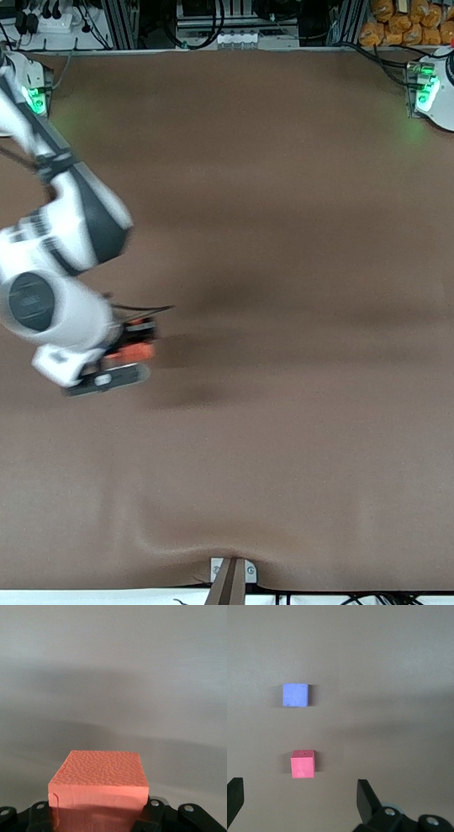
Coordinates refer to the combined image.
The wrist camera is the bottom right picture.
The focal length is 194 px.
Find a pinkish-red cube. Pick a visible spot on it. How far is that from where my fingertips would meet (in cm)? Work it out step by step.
Where the fingertips would meet: at (300, 790), depth: about 16.4 cm
Pinkish-red cube: at (303, 763), depth: about 52.0 cm
Forward = object depth - fingertip depth = 52.0 - 16.4 = 35.6 cm
Right of the fingertips: about -1.5 cm
Down from the fingertips: about 6.3 cm
Total distance = sqrt(forward^2 + right^2 + down^2) = sqrt(35.6^2 + (-1.5)^2 + 6.3^2) = 36.2 cm
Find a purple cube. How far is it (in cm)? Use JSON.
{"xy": [294, 695], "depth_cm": 49.1}
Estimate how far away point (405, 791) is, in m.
0.58
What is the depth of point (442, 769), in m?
0.57
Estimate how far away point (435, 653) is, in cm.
51.7
